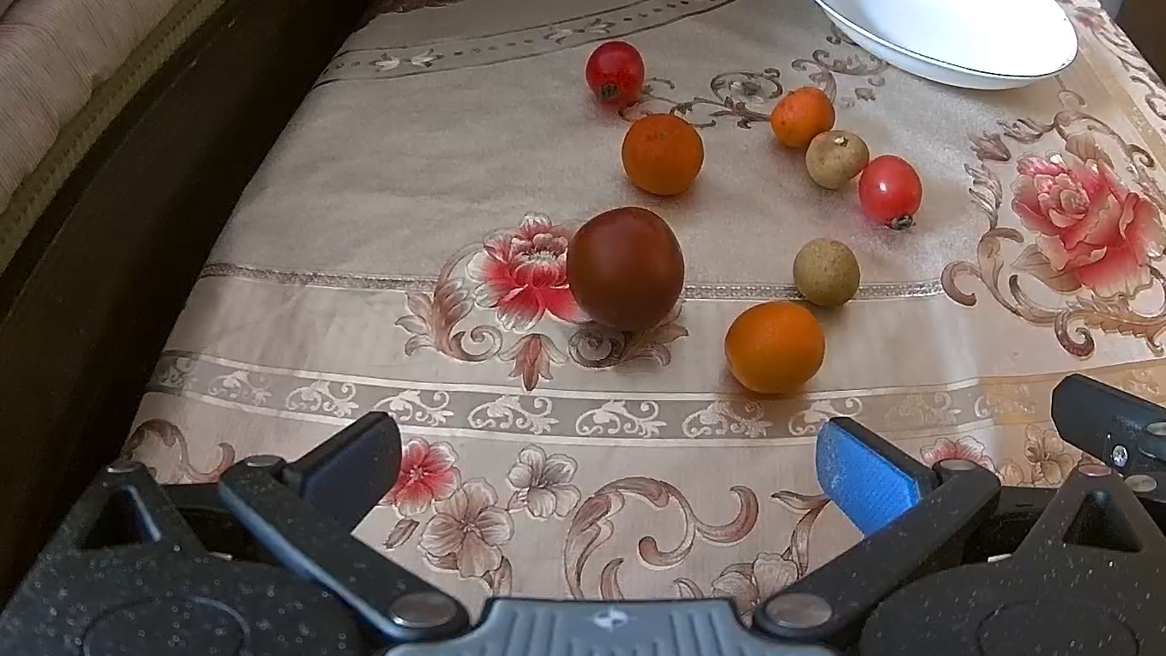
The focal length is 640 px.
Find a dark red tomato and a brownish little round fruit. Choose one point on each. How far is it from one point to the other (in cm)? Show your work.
Dark red tomato: at (615, 72), depth ≈ 30.5 cm
Brownish little round fruit: at (625, 262), depth ≈ 21.3 cm
Difference across the image ≈ 9.5 cm
Depth difference = 30.5 - 21.3 = 9.2 cm
Total distance = √(difference across the image² + depth difference²) = √(9.5² + 9.2²) = 13.2 cm
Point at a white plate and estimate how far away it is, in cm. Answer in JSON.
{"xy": [939, 10], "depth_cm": 36.6}
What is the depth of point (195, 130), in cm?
26.9
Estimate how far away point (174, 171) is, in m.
0.26
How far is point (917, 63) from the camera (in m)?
0.30
